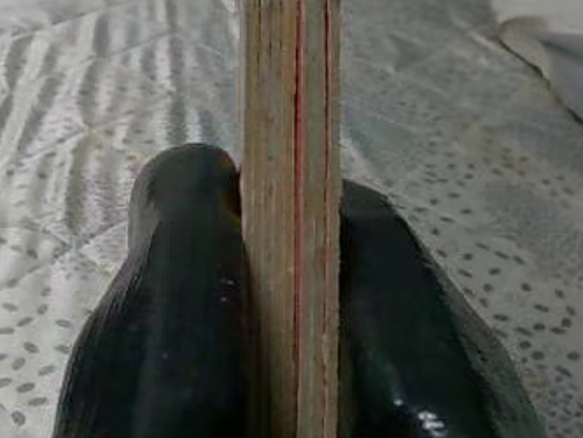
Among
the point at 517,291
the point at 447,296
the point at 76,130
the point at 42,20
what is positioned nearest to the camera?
the point at 447,296

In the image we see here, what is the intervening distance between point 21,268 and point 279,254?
368 millimetres

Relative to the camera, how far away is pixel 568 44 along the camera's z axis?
2.107 feet

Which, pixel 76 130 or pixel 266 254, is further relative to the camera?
pixel 76 130

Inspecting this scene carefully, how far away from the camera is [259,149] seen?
0.231ft

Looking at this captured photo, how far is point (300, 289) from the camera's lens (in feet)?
0.216

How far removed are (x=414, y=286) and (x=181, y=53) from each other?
2.060 ft

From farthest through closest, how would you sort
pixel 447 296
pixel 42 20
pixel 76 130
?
pixel 42 20 > pixel 76 130 > pixel 447 296

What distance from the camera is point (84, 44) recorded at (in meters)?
0.651

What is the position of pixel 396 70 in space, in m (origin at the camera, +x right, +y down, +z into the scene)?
(0.100, -0.145, 0.692)

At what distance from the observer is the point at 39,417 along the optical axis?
1.072 feet

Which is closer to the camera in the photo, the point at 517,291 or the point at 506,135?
the point at 517,291

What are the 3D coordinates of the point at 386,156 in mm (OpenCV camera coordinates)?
(71, -49, 556)

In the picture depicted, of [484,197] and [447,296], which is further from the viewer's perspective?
[484,197]

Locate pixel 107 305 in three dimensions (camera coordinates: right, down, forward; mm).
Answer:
(-18, 8, 70)

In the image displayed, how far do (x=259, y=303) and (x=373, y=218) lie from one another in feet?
0.056

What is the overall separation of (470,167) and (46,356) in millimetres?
351

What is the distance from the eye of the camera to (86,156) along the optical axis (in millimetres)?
502

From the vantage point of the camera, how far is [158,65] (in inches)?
25.02

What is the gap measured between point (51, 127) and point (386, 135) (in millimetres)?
266

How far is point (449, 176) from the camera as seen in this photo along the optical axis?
0.546 metres

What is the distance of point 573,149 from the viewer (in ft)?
2.004

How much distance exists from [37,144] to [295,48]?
1.572ft
